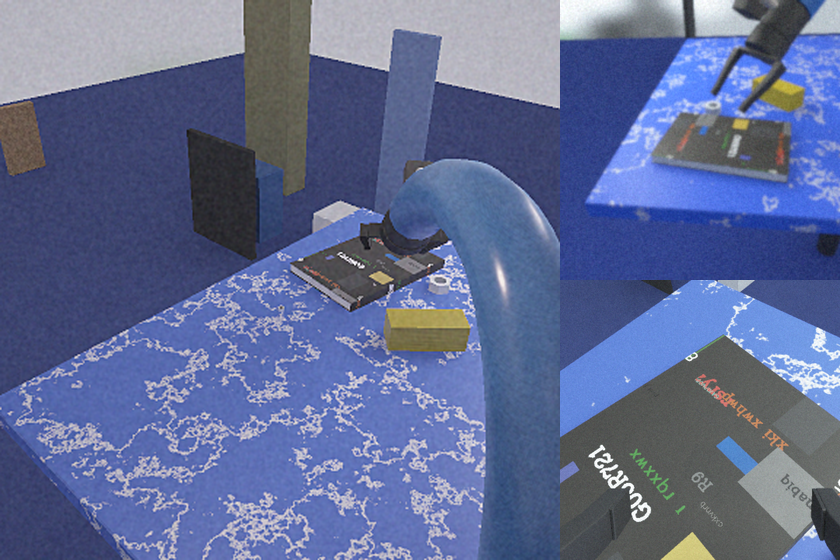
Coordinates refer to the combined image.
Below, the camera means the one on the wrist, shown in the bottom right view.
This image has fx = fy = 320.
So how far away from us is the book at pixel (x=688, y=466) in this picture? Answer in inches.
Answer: 7.9
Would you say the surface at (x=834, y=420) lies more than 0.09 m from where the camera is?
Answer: Yes.
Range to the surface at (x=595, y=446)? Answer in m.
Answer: 0.220
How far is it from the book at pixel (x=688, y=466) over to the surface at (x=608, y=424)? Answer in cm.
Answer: 6.7
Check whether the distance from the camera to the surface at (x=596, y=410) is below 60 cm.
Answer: Yes.
